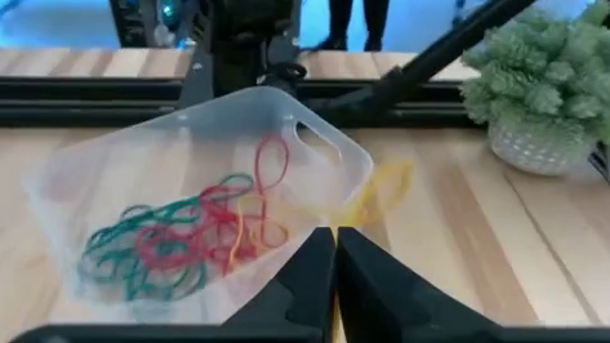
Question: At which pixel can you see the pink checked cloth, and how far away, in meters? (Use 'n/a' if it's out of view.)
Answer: n/a

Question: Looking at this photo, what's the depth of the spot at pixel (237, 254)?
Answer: 0.315 metres

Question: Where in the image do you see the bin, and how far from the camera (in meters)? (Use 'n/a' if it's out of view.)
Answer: (209, 197), 0.358 metres

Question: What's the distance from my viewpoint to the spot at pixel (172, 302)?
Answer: 0.281 metres

